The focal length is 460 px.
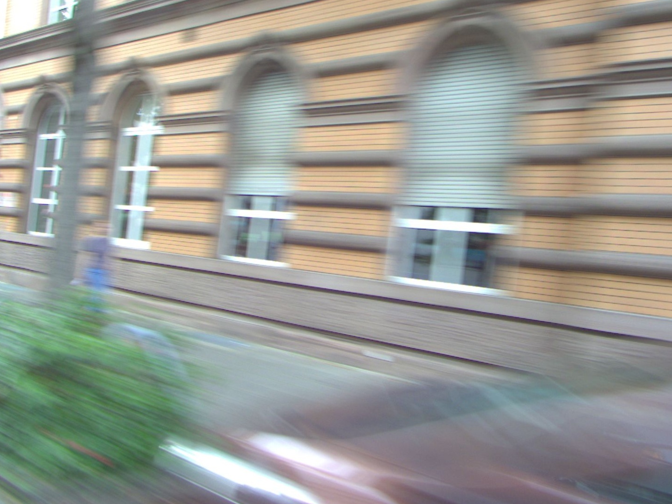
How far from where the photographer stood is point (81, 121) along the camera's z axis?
151 inches

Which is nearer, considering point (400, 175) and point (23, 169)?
point (400, 175)

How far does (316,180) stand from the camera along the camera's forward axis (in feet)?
22.8

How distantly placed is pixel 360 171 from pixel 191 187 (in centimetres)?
327

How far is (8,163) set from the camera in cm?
1078

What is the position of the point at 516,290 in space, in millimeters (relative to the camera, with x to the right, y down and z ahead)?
(2108, 448, 5608)

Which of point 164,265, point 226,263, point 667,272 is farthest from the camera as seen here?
point 164,265

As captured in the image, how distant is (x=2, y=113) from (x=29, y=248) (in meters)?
3.72

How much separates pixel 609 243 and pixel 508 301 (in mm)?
1171

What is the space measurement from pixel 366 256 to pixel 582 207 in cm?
261

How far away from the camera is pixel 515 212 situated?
5.63 meters

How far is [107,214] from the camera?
30.9 feet

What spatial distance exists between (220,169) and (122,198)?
3.16m

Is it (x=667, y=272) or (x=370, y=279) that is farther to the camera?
(x=370, y=279)

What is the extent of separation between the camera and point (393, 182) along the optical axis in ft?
21.3

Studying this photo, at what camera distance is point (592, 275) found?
16.6 feet

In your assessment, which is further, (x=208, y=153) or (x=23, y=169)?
(x=23, y=169)

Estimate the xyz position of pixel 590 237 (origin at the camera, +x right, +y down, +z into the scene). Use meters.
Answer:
(2.78, -0.14, 5.34)

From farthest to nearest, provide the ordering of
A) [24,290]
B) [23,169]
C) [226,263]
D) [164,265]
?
[23,169] → [24,290] → [164,265] → [226,263]

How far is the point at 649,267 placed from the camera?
4790 millimetres

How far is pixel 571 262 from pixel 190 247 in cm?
580

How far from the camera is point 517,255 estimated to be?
556 cm

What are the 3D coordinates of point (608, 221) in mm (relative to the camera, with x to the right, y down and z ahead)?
(2799, -294, 5048)
